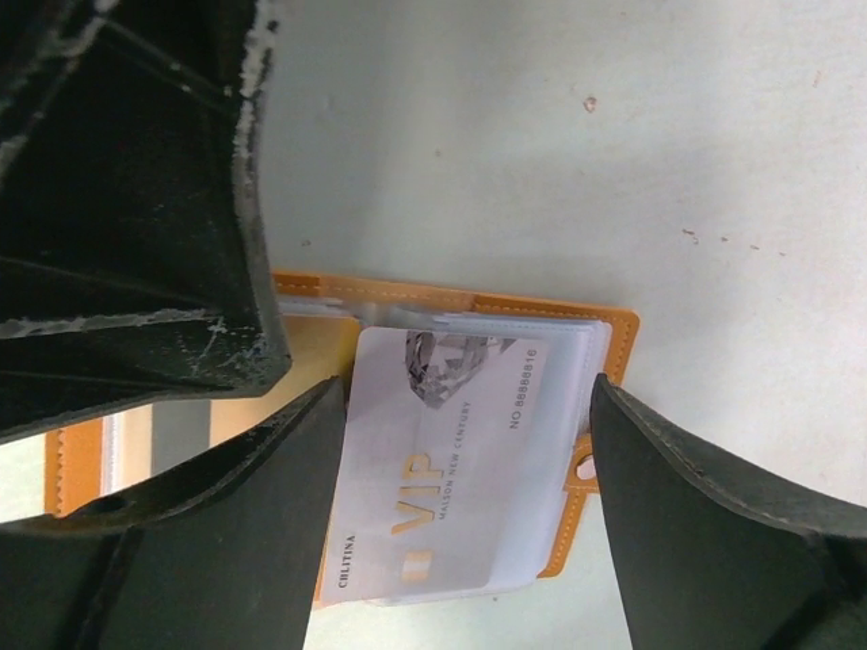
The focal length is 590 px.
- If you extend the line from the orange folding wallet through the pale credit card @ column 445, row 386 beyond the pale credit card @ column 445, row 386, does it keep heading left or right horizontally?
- right
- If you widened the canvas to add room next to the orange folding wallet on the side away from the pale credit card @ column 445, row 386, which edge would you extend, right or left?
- left
